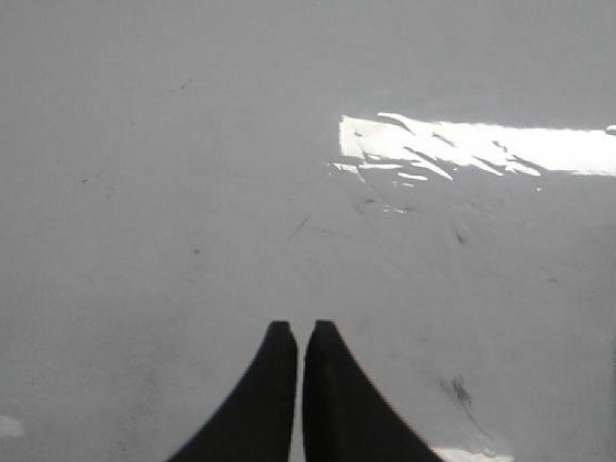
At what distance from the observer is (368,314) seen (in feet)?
0.872

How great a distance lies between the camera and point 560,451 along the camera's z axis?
9.93 inches

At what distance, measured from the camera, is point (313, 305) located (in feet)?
0.871

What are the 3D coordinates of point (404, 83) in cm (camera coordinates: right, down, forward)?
(5.4, -8.3, 30.2)

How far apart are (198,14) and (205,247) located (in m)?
0.138

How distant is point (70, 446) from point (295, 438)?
19.1 cm

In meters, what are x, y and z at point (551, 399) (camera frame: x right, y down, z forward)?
(0.113, 0.078, 0.258)

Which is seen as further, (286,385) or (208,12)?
(208,12)

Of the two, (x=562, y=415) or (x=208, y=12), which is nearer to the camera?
(x=562, y=415)

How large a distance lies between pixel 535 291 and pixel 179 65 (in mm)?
222

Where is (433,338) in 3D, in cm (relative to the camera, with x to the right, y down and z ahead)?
(6.0, 5.2, 26.4)

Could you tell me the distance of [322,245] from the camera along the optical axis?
0.274 m

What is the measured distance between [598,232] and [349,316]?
137 millimetres

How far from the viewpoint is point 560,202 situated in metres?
0.286

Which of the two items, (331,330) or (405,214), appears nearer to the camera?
(331,330)

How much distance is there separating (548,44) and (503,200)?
10.4 centimetres

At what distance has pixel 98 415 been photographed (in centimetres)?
24.7

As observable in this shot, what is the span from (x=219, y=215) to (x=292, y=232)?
0.126 ft

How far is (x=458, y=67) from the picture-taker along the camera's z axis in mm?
307

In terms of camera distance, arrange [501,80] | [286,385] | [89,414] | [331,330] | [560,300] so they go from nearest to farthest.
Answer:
[286,385]
[331,330]
[89,414]
[560,300]
[501,80]

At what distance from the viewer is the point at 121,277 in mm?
264

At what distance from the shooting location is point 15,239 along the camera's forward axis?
0.266 m

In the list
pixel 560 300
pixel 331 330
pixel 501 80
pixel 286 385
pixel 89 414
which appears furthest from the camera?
pixel 501 80
